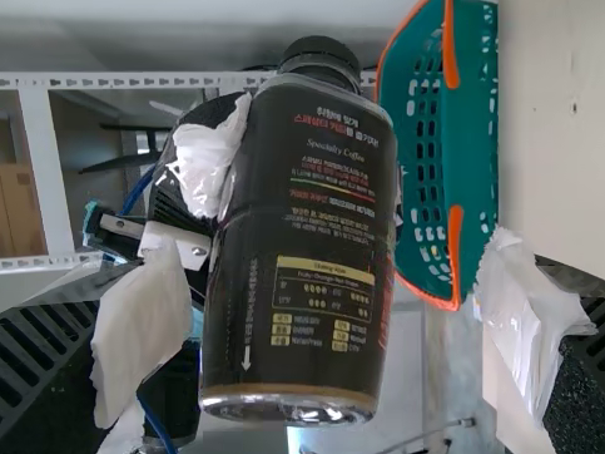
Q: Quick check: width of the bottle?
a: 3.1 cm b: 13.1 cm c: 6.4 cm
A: c
